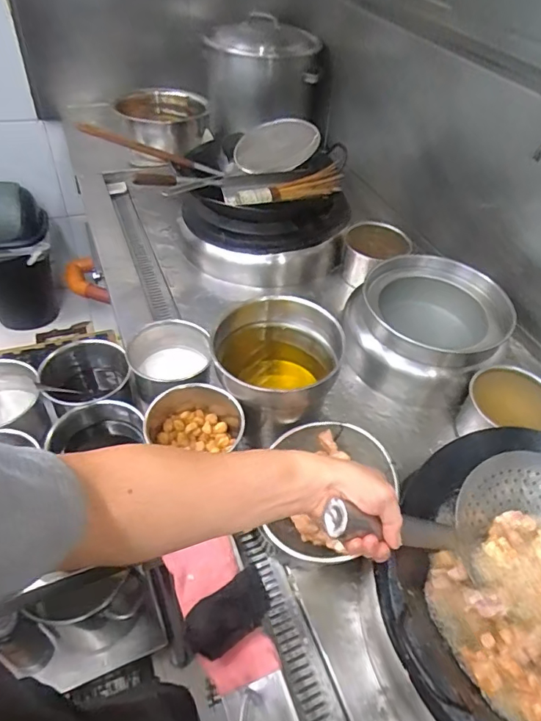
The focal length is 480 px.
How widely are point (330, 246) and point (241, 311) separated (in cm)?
48.4

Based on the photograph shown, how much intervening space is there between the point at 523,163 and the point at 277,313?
0.83 meters

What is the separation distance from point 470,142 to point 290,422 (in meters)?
1.15

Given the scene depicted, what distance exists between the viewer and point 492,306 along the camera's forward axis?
1.01 meters

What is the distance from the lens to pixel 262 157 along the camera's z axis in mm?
1377

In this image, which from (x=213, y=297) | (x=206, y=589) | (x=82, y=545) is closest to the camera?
(x=82, y=545)

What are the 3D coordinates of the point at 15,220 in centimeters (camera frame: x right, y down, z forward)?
(-81.2, -44.7, 154.0)

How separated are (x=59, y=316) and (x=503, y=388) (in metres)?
1.61

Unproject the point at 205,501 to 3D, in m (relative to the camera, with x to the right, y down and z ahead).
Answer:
(-0.055, 0.120, 0.412)

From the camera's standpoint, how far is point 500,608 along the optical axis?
562mm

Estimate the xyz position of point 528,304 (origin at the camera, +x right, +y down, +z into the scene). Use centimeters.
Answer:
(56.1, -12.2, 102.6)

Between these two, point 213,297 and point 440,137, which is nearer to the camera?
point 213,297

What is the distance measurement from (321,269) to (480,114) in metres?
0.68

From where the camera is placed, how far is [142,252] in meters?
1.26

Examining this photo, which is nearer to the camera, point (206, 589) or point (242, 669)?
point (242, 669)

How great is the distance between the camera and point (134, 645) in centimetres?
110.8

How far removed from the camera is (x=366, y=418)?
963 millimetres

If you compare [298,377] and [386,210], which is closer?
[298,377]

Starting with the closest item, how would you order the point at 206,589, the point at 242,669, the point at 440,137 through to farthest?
the point at 242,669 < the point at 206,589 < the point at 440,137

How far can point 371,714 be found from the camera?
2.179 ft

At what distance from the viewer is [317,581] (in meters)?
0.77

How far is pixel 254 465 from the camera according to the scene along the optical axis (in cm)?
44.6

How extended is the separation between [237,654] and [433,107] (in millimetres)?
1520
